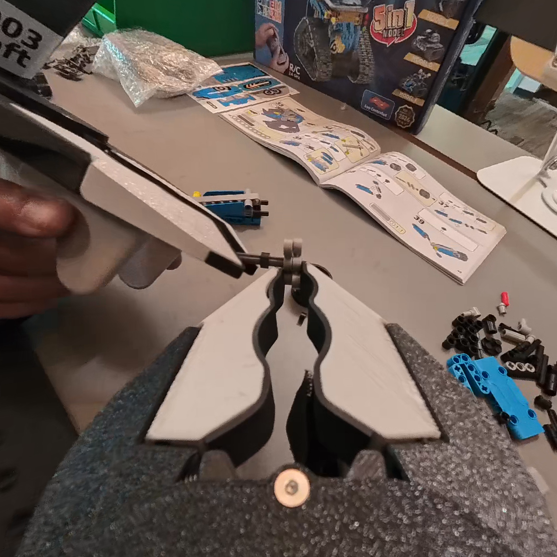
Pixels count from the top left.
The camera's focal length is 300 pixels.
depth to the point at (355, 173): 35 cm.
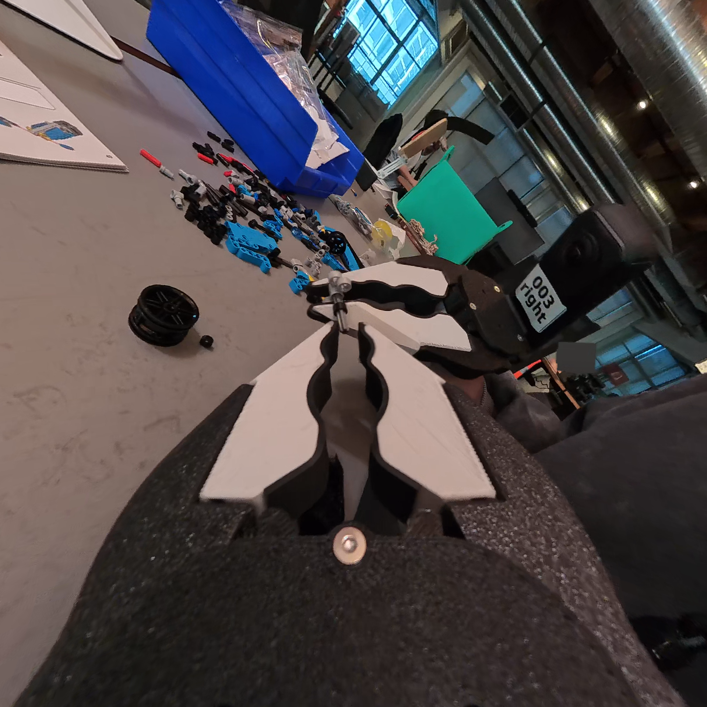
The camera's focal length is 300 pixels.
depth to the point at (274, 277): 30 cm.
